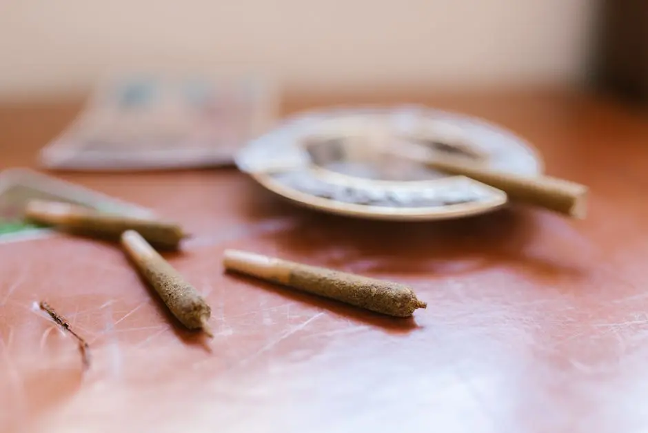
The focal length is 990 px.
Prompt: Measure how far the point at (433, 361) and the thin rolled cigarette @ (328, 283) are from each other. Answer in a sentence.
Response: From the point at (433, 361) to the thin rolled cigarette @ (328, 283) it is 2.1 inches.

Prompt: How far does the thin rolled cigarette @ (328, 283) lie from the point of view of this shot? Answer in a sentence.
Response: The thin rolled cigarette @ (328, 283) is at a depth of 14.6 inches.

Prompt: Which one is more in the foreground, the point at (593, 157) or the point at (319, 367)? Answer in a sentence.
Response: Looking at the point at (593, 157) and the point at (319, 367), what sits nearer the lens is the point at (319, 367).

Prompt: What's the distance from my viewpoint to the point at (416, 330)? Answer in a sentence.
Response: The point at (416, 330) has a depth from the camera of 14.0 inches.

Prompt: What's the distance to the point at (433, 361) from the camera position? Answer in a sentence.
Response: The camera is separated from the point at (433, 361) by 13.4 inches.

